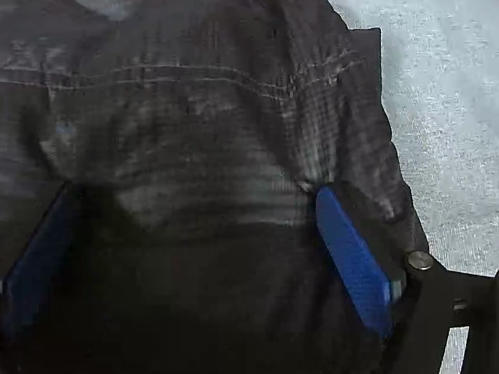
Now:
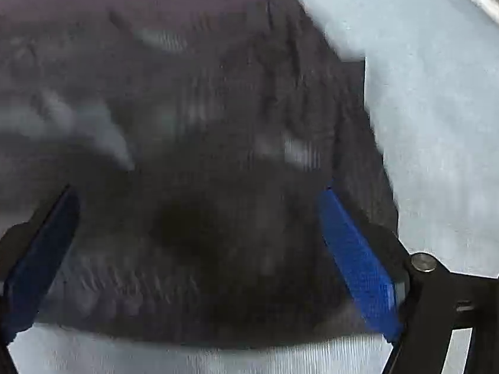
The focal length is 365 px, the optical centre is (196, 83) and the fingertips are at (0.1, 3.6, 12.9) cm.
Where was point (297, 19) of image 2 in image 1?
out of view
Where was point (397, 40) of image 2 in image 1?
[411, 8]
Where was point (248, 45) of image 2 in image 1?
[231, 13]
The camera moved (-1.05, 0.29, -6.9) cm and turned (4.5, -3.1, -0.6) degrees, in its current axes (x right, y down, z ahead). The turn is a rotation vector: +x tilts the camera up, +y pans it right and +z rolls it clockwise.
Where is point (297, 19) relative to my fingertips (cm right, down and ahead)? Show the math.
Same point in image 1: out of view, so can't triangulate
Depth by eye ~ 26.2 cm
Right of the camera ~ 7.5 cm
Down from the camera ~ -4.8 cm
Offset = (right, down, depth) - fingertips = (7.5, -4.8, 26.2) - (0.1, 3.6, 12.9) = (7.4, -8.4, 13.3) cm
Would closing now pinch that exact spot? no
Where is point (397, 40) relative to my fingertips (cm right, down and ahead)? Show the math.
Same point in image 1: (411, 8)
Lens distortion: too large to triangulate
Depth by eye ~ 30.3 cm
Right of the camera ~ 18.8 cm
Down from the camera ~ -4.1 cm
Offset = (right, down, depth) - fingertips = (18.8, -4.1, 30.3) - (0.1, 3.6, 12.9) = (18.7, -7.7, 17.4) cm
Would closing now pinch that exact spot? no
